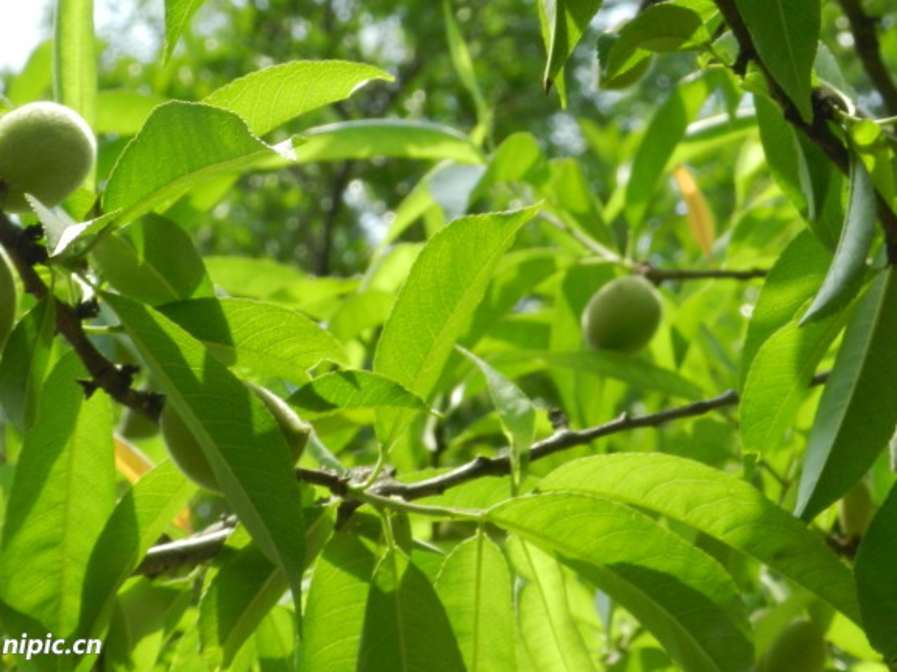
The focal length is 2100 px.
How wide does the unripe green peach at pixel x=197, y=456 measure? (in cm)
3.0

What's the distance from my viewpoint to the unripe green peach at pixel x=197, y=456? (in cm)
58.0

